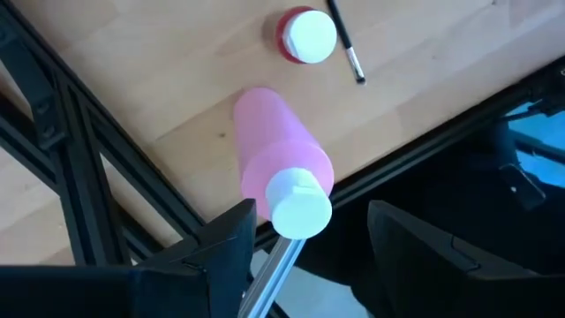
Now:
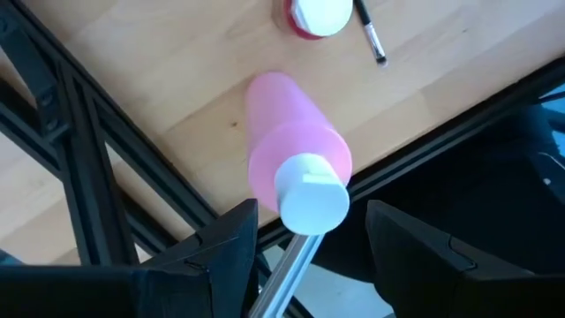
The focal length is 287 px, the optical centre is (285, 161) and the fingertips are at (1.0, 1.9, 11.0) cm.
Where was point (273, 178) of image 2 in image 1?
[264, 189]
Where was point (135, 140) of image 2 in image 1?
[125, 148]
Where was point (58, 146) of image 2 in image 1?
[53, 153]
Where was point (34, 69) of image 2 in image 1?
[32, 79]
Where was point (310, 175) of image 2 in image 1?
[299, 187]
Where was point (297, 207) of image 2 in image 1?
[288, 214]
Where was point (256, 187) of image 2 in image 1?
[248, 196]
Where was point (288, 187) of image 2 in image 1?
[280, 197]
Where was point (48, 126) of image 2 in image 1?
[44, 134]
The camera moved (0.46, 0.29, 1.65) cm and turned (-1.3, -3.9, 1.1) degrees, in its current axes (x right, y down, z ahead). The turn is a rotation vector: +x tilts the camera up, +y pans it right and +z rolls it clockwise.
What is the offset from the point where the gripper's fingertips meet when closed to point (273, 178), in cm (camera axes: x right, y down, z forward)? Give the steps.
Same point in image 1: (264, 189)
Lens distortion: small
With the camera's turn undone = (264, 189) rotated by (1.3, 3.9, -1.1) degrees = (284, 183)
Shift in x = 284 − 273 = 11 px
Pixels from centre = 284 − 285 = -1 px
Depth = (focal length × move right − pixels from centre × move ahead) ÷ shift = (287 × 0.46 − (-1) × 1.65) ÷ 11 = (132.02 − (-1.65)) ÷ 11 = 133.67 ÷ 11 = 12.2 cm
Right of the camera = (x − centre x) × depth ÷ focal length = (273 − 285) × 12.2 ÷ 287 = -0.5 cm
Down from the camera = (y − centre y) × depth ÷ focal length = (178 − 161) × 12.2 ÷ 287 = 0.7 cm
From the fingertips = (right, down, depth) − fingertips = (-0.5, 0.7, 12.2) − (1.0, 1.9, 11.0) = (-1.5, -1.2, 1.2) cm
Would the fingertips close on that exact spot? no
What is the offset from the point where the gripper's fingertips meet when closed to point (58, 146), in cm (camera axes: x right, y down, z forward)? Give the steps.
Same point in image 1: (53, 153)
Lens distortion: small
With the camera's turn undone = (53, 153) rotated by (1.3, 3.9, -1.1) degrees = (83, 151)
Shift in x = 83 − 58 = 25 px
Pixels from centre = 83 − 285 = -202 px
Depth = (focal length × move right − pixels from centre × move ahead) ÷ shift = (287 × 0.46 − (-202) × 1.65) ÷ 25 = (132.02 − (-333.3)) ÷ 25 = 465.32 ÷ 25 = 18.6 cm
Right of the camera ≈ -14.9 cm
Down from the camera ≈ -1.0 cm
From the fingertips = (right, down, depth) − fingertips = (-14.9, -1.0, 18.6) − (1.0, 1.9, 11.0) = (-15.9, -2.9, 7.6) cm
Would the fingertips close on that exact spot? no
